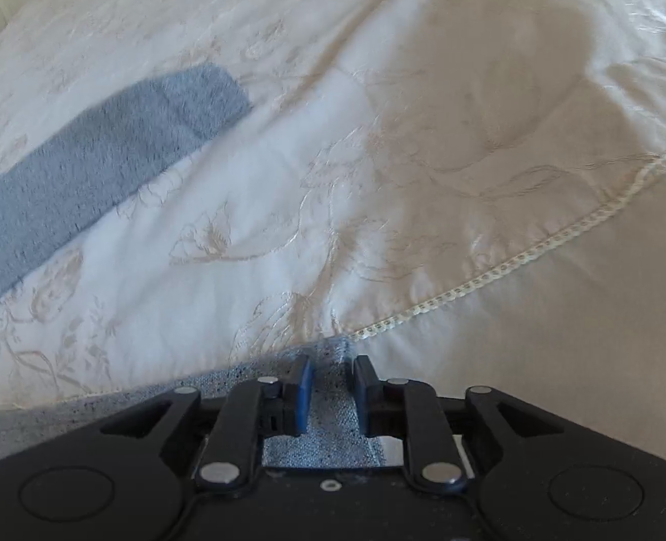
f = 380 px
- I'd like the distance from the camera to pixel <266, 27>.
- Approximately 29.0 cm.
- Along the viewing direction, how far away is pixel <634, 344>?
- Approximately 9.3 cm.
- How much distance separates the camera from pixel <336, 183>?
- Approximately 19.7 cm.
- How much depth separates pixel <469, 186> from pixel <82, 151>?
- Approximately 10.5 cm.
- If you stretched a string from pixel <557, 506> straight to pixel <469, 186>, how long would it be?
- Approximately 13.6 cm.
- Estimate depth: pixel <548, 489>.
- Approximately 4.7 cm.
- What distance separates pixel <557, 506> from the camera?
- Approximately 4.2 cm.
